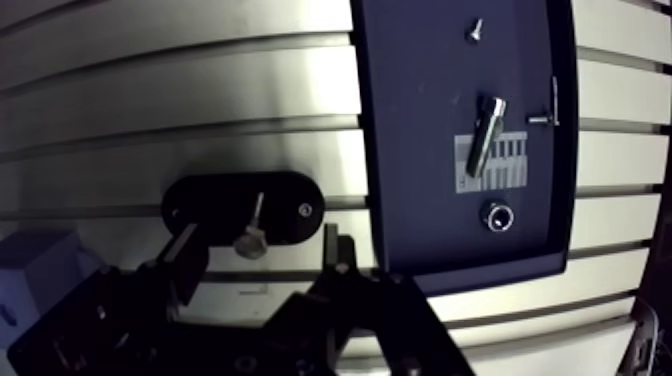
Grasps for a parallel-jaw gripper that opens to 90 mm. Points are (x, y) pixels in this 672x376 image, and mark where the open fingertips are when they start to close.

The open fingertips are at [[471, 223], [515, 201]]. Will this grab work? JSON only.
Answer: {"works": true}

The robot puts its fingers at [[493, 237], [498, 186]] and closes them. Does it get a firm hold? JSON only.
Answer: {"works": true}

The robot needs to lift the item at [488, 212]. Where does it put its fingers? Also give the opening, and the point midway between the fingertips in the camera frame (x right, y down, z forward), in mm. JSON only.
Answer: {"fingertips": [[473, 237], [513, 188]], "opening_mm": 41, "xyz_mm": [103, 9, 229]}

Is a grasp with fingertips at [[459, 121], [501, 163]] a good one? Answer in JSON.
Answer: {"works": true}

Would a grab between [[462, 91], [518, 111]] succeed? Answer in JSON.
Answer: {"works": true}

